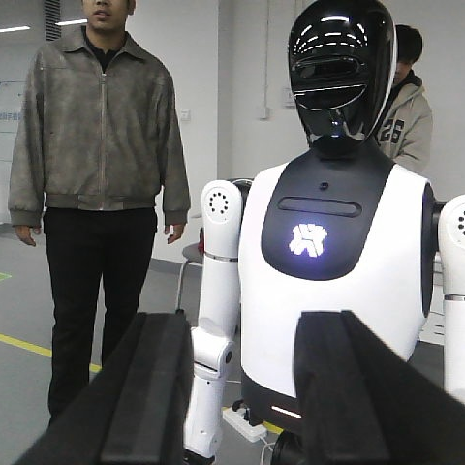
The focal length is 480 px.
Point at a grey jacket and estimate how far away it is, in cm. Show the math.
Pixel: (100, 145)
Endpoints: (18, 128), (178, 126)
Size in pixels = √((178 − 18)² + (128 − 126)²) = 160 px
True size ≈ 57.6 cm
Distance = focal length × true size ÷ size in pixels = 480 × 57.6 ÷ 160 = 172.8 cm
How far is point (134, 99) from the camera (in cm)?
173.0
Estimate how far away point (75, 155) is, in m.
1.687
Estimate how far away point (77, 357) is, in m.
1.882
